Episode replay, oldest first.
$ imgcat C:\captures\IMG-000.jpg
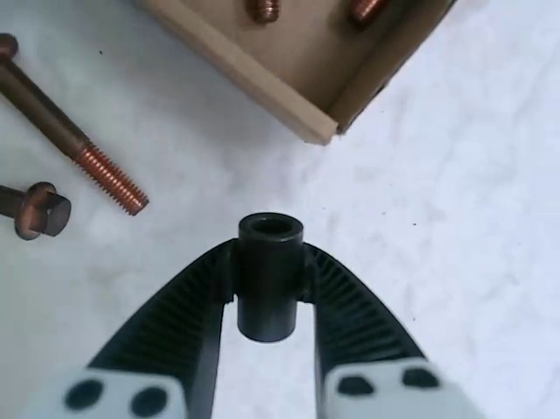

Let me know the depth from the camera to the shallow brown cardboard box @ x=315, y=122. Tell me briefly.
10.1 cm, roughly.
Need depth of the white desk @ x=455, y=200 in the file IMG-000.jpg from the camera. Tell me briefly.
15.6 cm or so.
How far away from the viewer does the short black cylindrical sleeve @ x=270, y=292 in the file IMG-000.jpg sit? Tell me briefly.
Maybe 11.3 cm.
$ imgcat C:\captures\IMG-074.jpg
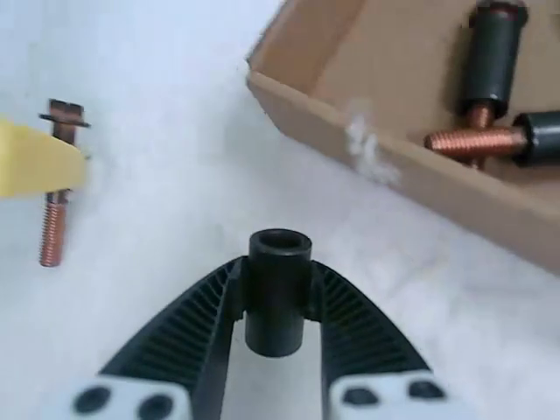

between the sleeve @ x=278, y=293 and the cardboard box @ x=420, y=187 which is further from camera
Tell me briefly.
It's the cardboard box.
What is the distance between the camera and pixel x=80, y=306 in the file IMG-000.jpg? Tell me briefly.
Its depth is about 15.1 cm.
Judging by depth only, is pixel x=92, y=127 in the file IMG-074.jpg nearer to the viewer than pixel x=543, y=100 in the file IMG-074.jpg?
no
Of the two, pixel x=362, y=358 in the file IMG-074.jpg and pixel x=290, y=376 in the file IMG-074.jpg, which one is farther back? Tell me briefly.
Looks like pixel x=290, y=376 in the file IMG-074.jpg.
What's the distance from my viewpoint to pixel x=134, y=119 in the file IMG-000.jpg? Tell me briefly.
14.3 cm.
